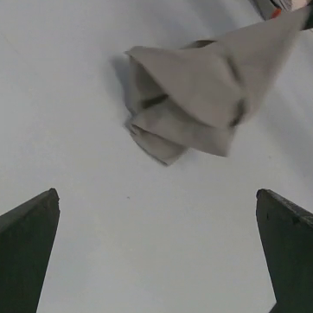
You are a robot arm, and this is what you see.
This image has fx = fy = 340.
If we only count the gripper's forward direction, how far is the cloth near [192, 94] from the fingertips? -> I'd say 17.6 cm.
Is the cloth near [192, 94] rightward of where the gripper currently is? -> yep
